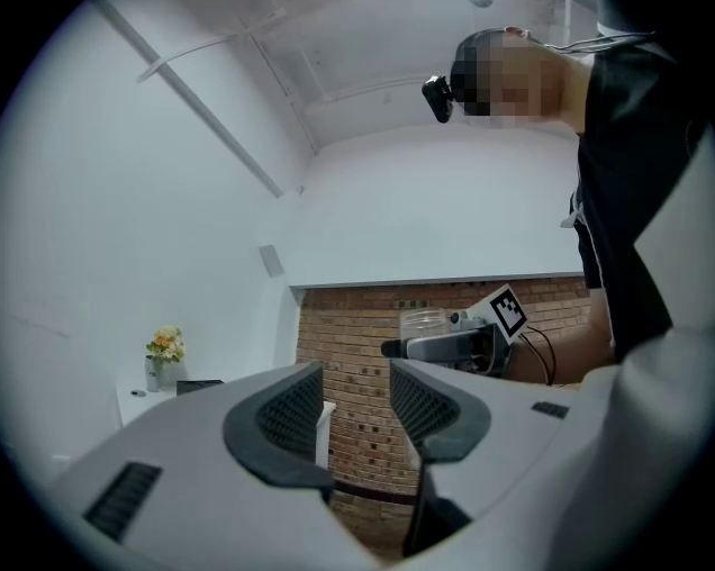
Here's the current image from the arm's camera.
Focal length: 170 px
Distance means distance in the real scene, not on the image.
Question: Distance of the point at column 478, row 202 relative to the point at column 209, row 310?
Answer: roughly 173.1 centimeters

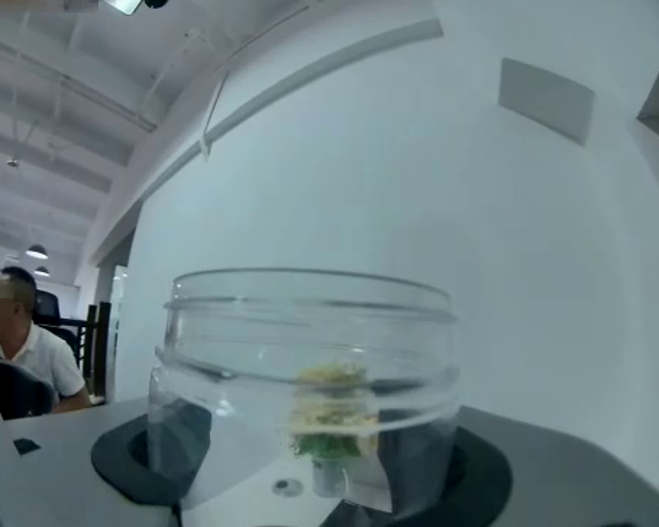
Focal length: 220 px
Question: Distance of the point at column 401, row 158 relative to the point at column 483, row 288?
Answer: roughly 36.8 centimeters

